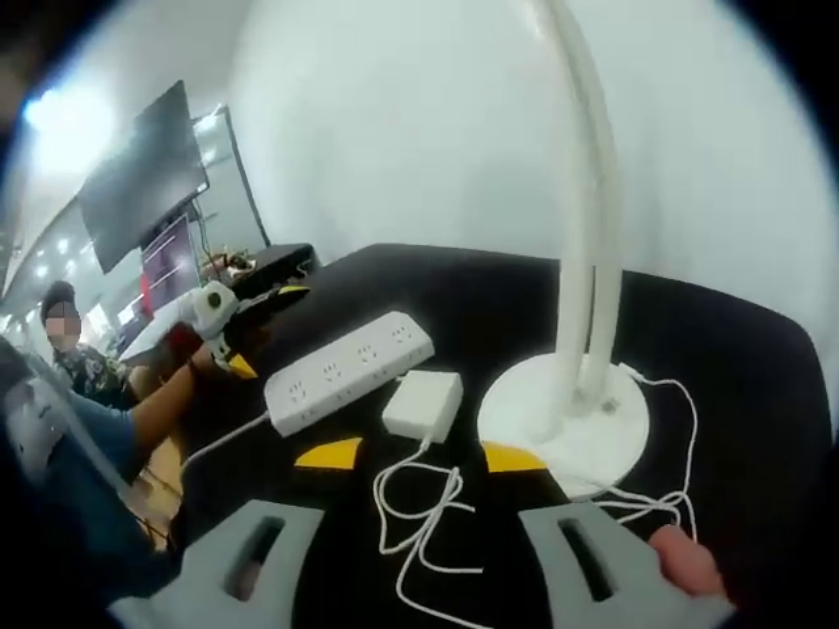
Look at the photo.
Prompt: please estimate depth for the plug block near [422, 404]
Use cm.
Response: Approx. 22 centimeters

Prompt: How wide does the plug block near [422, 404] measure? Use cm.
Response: Approx. 6 centimeters

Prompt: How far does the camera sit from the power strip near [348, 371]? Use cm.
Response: Approx. 28 centimeters

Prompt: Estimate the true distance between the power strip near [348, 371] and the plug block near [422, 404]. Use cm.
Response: Approx. 10 centimeters

